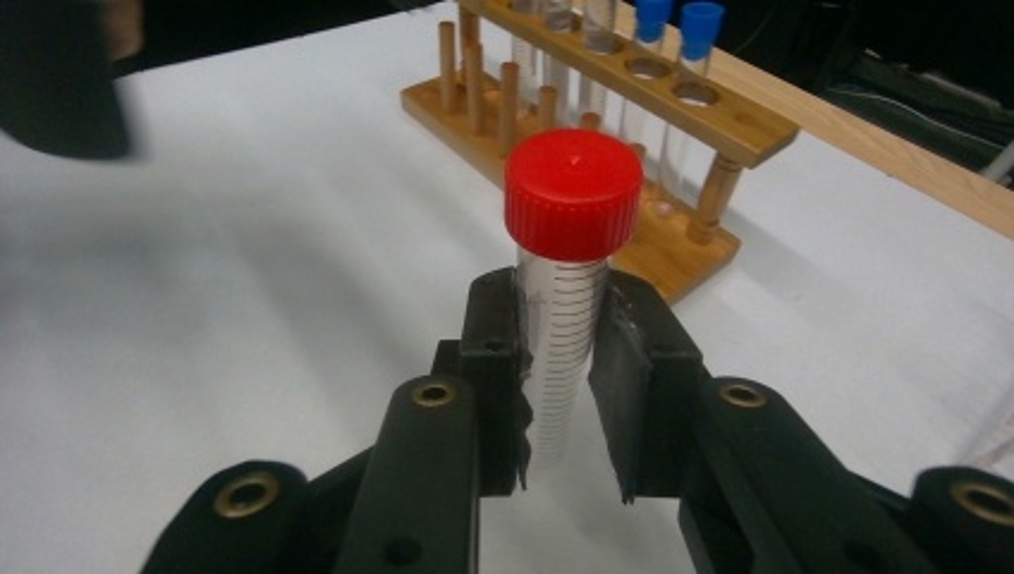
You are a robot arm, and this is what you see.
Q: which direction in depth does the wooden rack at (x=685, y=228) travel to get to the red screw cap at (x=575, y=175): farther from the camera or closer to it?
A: Closer
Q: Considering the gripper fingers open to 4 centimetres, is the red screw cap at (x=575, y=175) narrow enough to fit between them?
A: Yes
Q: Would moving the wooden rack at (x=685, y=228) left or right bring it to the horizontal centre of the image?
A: Left
